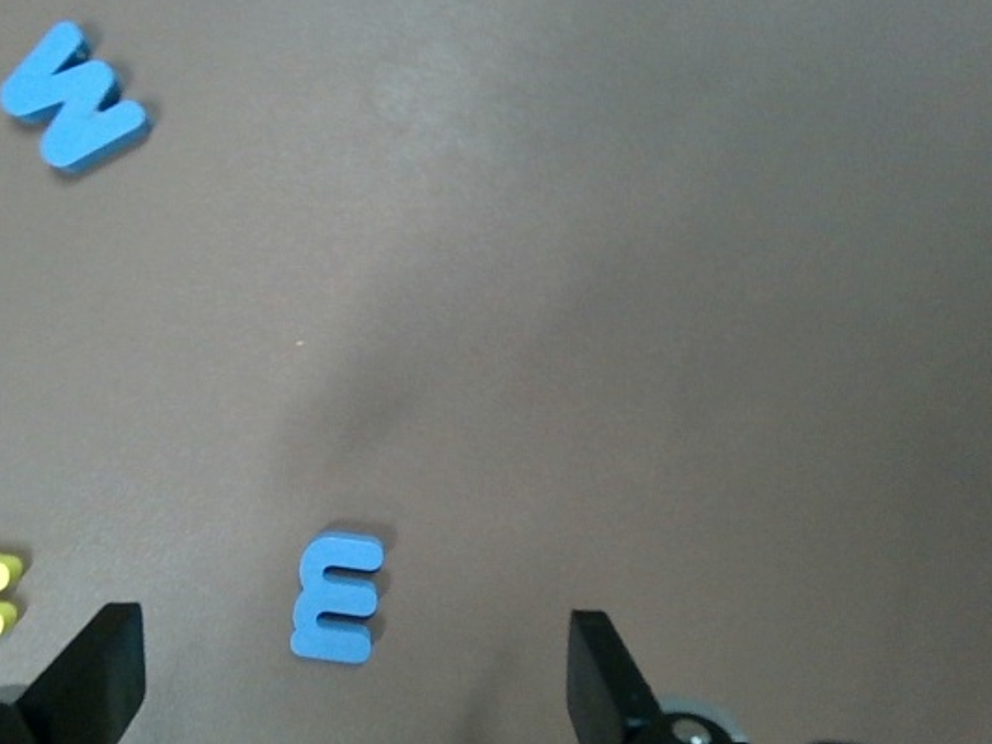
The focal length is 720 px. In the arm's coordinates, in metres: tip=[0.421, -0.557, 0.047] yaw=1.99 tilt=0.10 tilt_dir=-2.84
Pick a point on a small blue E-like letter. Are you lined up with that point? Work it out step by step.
Small blue E-like letter: pixel (339, 596)
Where the gripper would land: (365, 586)
Error right in the picture ≈ -0.008 m
Error up in the picture ≈ -0.003 m
Picture right, in the arm's axes = (cos(yaw), sin(yaw)) = (cos(1.99), sin(1.99)) = (-0.407, 0.913)
Picture up, in the arm's axes = (-sin(yaw), cos(yaw)) = (-0.913, -0.407)
Move = error right × picture right + error up × picture up = -0.008 × (-0.407, 0.913) + (-0.003) × (-0.913, -0.407) = (0.006, -0.006) m
Target = tip + move = (0.421, -0.557) + (0.006, -0.006) = (0.427, -0.563) m
Distance to move = √(0.006² + (-0.006)²) = 0.008 m
Lined up (within 0.02 m)? 0.008 < 0.02, so yes
